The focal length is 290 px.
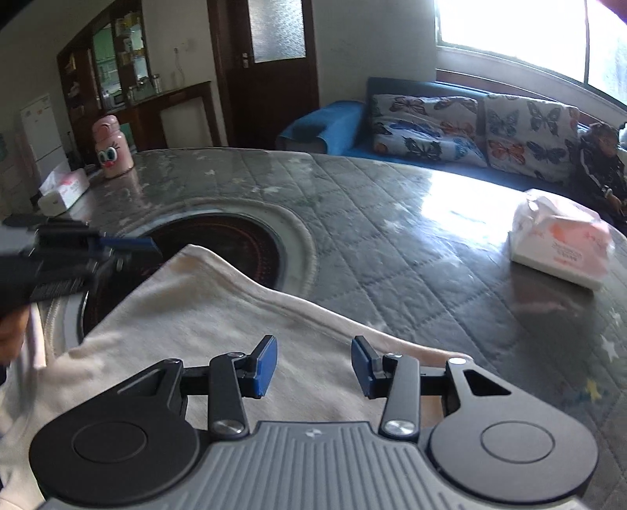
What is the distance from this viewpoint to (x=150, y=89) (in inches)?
73.61

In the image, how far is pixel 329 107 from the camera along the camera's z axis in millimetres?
1410

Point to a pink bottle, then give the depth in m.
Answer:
(110, 147), 0.510 m

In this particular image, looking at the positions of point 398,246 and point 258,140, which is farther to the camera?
point 258,140

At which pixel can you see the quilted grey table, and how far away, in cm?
[392, 220], 31.7 cm

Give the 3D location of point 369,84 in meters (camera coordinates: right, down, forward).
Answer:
(0.343, -1.156, 1.492)

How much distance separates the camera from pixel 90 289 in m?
0.271

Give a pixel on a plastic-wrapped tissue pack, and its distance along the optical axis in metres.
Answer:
(560, 247), 0.212 metres

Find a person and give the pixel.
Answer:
(600, 165)

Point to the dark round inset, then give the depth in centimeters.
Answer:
(235,251), 29.9 centimeters

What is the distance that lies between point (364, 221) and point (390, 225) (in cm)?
2.9

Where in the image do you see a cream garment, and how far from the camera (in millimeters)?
(220, 326), 220 millimeters

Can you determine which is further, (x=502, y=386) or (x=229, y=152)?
(x=229, y=152)

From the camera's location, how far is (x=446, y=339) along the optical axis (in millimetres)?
197

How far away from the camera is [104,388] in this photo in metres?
0.173

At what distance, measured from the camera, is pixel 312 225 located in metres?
0.320

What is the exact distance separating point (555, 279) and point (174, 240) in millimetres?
439

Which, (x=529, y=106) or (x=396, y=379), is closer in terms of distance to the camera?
(x=396, y=379)

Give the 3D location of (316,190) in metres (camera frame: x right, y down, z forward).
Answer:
(0.003, -0.110, 0.381)

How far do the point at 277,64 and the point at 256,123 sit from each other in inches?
22.27

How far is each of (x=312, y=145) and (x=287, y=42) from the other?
59.85 inches

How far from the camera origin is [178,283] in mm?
261

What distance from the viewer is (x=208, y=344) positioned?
207 millimetres
